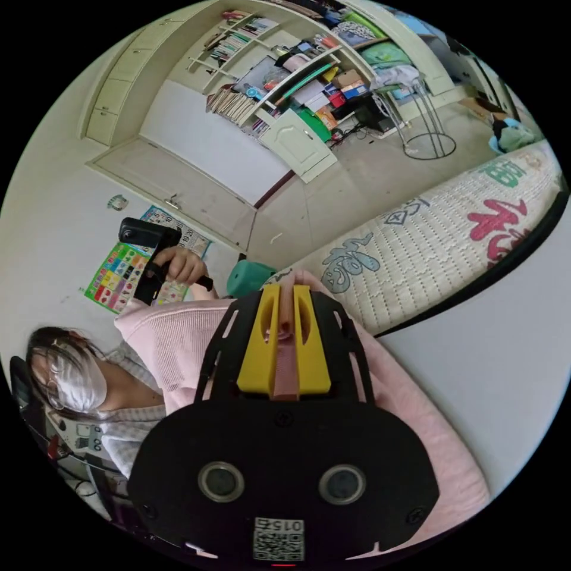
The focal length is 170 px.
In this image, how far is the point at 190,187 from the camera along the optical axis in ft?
5.45

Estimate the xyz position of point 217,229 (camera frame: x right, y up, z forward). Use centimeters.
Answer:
(-76.2, 67.0, 176.7)

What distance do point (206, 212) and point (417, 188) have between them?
6.617 feet

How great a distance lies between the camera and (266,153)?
1.76 meters

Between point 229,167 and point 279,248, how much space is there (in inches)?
60.86

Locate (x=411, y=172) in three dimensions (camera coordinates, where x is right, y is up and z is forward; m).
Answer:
(0.798, 0.724, 0.717)

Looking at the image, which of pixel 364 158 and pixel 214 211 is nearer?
pixel 364 158

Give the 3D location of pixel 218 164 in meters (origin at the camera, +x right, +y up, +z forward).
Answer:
(-0.887, 1.679, 1.813)

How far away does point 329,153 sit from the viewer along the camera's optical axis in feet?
4.31

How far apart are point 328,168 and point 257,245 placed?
1.14 m

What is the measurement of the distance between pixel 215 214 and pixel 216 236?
38.7 centimetres

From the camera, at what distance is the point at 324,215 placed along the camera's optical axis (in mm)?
1197

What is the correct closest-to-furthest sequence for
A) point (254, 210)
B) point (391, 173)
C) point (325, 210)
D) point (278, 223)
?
point (391, 173) < point (325, 210) < point (278, 223) < point (254, 210)

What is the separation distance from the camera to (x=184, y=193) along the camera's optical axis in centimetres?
157.4

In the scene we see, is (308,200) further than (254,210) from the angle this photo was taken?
No

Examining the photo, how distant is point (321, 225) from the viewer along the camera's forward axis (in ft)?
3.85

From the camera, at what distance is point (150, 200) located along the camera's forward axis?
4.001 ft

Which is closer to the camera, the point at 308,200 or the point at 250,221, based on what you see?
the point at 308,200

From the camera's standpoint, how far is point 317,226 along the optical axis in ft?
3.94

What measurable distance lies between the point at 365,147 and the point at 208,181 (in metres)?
2.00

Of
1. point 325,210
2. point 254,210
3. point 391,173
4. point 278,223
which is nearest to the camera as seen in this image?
point 391,173

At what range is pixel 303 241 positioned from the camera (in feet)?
4.10

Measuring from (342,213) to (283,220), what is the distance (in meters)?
0.74
